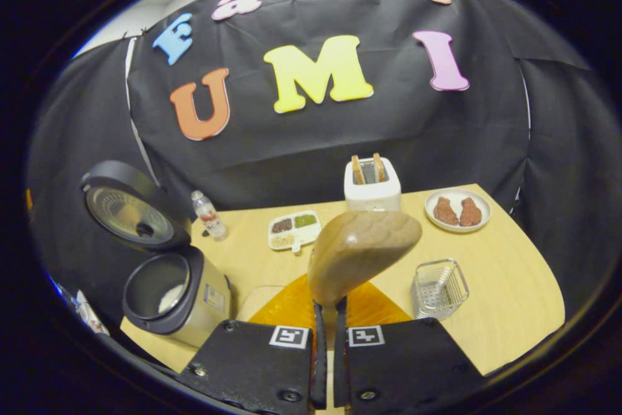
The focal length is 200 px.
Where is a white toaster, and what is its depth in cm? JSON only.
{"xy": [374, 195], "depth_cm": 40.6}
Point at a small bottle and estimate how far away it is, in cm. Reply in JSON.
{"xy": [203, 207], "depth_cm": 53.5}
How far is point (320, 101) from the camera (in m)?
0.652
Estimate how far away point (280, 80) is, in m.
0.625
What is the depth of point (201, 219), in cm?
54.7
